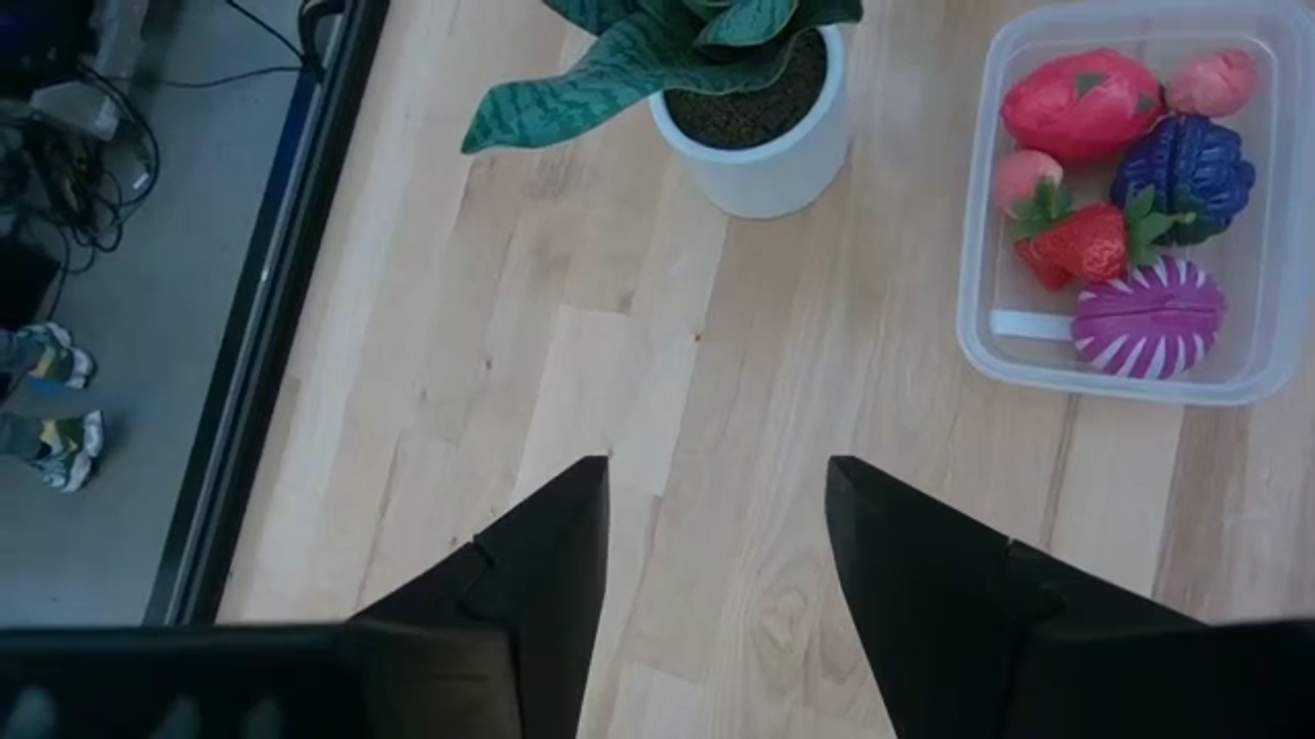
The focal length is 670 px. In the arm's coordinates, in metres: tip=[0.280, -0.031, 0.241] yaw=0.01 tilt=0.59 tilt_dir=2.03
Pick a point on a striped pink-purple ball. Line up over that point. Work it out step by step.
Striped pink-purple ball: at (1147, 325)
Going straight down, the gripper lands at: (820, 494)
Offset right in the image ≈ 0.142 m
Offset up in the image ≈ 0.070 m
Image right, in the arm's axes = (cos(yaw), sin(yaw)) = (cos(0.01), sin(0.01)) = (1.000, 0.010)
Image up, in the arm's axes = (-sin(yaw), cos(yaw)) = (-0.010, 1.000)
Move = offset right · image right + offset up · image up = 0.142 · (1.000, 0.010) + 0.070 · (-0.010, 1.000) = (0.141, 0.071) m
New position = tip + move = (0.280, -0.031) + (0.141, 0.071) = (0.421, 0.040) m
Distance to move = √(0.141² + 0.071²) = 0.158 m
Lined up to begin with (within 0.02 m)? 0.158 ≥ 0.02, so no
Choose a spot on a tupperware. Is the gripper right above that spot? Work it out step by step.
Tupperware: at (1120, 196)
Going straight down, the gripper lands at: (820, 494)
Offset right in the image ≈ 0.140 m
Offset up in the image ≈ 0.131 m
Image right, in the arm's axes = (cos(yaw), sin(yaw)) = (cos(0.01), sin(0.01)) = (1.000, 0.010)
Image up, in the arm's axes = (-sin(yaw), cos(yaw)) = (-0.010, 1.000)
Move = offset right · image right + offset up · image up = 0.140 · (1.000, 0.010) + 0.131 · (-0.010, 1.000) = (0.139, 0.132) m
New position = tip + move = (0.280, -0.031) + (0.139, 0.132) = (0.419, 0.101) m
Distance to move = √(0.139² + 0.132²) = 0.192 m
Lined up (within 0.02 m)? 0.192 ≥ 0.02, so no
